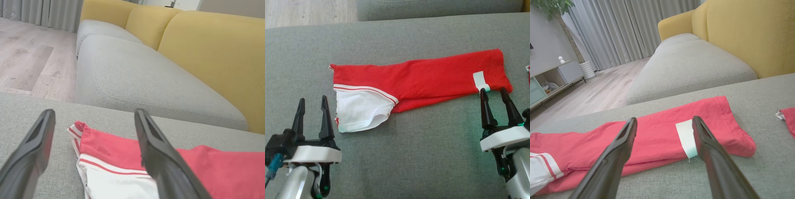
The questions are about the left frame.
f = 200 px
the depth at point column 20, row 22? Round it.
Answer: About 2.9 m.
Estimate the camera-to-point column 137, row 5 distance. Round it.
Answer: About 2.6 m.
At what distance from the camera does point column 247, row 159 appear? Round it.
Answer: About 0.3 m.
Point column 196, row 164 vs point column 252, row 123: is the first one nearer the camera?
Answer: Yes.
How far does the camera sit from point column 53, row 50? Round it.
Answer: About 2.0 m.
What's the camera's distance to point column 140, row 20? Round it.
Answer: About 2.2 m.
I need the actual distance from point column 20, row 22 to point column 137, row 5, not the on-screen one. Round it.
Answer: About 1.9 m.
